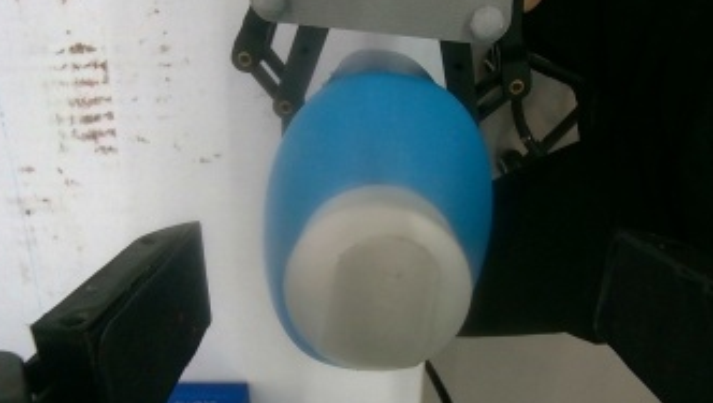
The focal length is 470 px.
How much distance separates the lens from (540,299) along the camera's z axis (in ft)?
1.456

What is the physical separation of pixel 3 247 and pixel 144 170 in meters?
0.127

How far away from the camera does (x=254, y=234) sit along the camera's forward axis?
0.345 metres

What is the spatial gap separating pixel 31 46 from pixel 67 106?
4.3cm

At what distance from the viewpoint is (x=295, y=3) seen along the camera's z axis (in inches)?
5.84

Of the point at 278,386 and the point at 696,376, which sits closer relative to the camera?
the point at 696,376

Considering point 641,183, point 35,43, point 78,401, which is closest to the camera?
point 78,401

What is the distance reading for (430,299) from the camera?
92mm

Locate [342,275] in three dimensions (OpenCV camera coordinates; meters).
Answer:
(-0.003, 0.014, 0.090)

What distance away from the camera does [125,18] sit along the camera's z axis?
0.307m

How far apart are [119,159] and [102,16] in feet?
0.310

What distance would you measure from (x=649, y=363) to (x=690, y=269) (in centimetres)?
1.9

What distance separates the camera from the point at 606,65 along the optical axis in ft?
1.360

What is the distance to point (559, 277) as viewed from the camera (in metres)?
0.433

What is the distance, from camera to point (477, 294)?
46.5 centimetres

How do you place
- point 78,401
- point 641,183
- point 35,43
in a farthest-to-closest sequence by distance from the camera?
point 641,183 > point 35,43 > point 78,401

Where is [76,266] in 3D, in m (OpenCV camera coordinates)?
(-0.211, 0.049, 0.347)

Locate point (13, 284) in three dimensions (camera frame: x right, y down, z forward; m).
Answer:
(-0.262, 0.063, 0.351)

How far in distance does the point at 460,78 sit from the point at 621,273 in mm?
121

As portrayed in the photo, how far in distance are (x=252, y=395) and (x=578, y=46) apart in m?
0.415

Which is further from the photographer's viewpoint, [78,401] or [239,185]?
[239,185]

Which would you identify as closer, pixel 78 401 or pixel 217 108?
pixel 78 401

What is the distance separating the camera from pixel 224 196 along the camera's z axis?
1.106 feet
